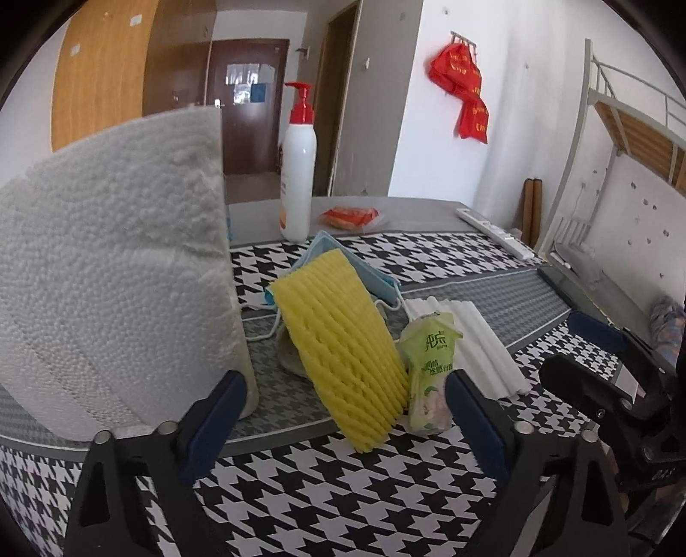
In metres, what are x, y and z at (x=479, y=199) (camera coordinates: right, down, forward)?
(0.961, -0.707, 1.618)

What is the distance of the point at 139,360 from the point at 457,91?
1590 mm

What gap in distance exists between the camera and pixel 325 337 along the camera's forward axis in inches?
4.58

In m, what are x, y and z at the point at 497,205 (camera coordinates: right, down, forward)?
(1.180, -0.725, 1.714)

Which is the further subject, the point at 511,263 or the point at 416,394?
the point at 511,263

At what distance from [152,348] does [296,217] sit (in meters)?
0.248

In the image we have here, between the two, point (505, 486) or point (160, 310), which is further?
point (160, 310)

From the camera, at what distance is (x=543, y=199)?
5.825ft

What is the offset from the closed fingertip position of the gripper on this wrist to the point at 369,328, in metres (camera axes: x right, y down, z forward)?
(0.014, -0.018, 0.013)

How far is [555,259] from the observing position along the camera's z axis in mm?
1156

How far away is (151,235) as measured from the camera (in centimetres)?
6.3

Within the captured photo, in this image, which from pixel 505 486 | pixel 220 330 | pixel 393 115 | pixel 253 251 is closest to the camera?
pixel 505 486

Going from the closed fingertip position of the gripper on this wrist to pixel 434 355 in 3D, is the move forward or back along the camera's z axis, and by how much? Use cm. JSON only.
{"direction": "forward", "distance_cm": 2.0}

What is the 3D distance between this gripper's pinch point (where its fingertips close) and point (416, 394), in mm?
55

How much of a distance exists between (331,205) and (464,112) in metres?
1.315

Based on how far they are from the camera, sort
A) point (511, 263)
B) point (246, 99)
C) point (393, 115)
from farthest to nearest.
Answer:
point (246, 99)
point (393, 115)
point (511, 263)

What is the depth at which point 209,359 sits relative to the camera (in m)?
0.105

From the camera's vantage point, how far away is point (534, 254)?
43.6 cm

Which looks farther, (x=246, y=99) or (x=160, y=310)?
(x=246, y=99)

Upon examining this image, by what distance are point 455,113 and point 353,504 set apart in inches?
65.61

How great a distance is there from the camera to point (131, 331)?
0.251 ft

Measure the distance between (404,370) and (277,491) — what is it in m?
0.112

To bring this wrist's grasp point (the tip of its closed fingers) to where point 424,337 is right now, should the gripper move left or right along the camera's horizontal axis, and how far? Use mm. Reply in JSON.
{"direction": "right", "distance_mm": 50}

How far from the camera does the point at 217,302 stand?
0.091 metres

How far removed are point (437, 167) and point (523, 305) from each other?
1.350 meters

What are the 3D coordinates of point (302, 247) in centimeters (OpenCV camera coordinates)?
(-5.3, -6.3, 32.0)

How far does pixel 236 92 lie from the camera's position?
2418mm
